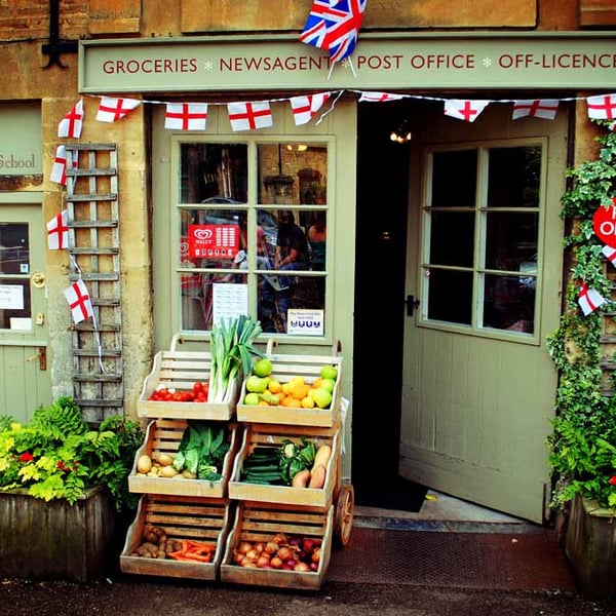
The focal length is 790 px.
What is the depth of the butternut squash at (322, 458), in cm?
500.4
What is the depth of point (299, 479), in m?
4.86
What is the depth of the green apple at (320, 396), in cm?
498.4
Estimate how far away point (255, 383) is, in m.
5.09
